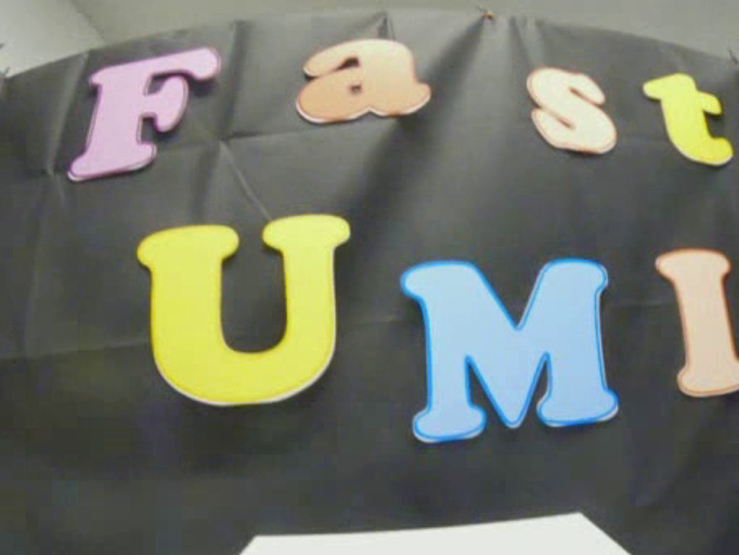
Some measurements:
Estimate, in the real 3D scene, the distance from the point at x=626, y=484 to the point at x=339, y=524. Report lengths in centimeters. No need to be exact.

51 cm.

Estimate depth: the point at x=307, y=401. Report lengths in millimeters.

777 mm.

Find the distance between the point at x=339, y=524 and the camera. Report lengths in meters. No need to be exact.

0.71 m.

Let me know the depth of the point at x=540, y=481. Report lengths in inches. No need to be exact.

30 in.

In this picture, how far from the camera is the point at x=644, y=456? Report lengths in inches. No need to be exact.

30 in.

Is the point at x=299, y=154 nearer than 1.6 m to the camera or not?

Yes.

